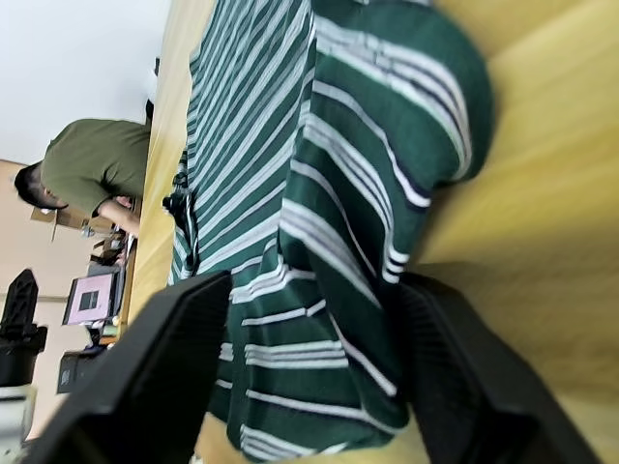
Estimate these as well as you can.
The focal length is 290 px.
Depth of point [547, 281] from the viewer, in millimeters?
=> It's about 71 millimeters away.
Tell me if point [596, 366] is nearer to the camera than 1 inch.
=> No.
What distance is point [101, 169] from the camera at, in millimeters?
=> It's 1092 millimeters away.
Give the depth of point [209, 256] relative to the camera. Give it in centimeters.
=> Somewhere near 26.0 centimeters.
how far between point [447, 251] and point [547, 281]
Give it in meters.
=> Best guess: 0.025 meters.
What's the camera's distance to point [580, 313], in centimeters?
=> Estimated at 6.5 centimeters.
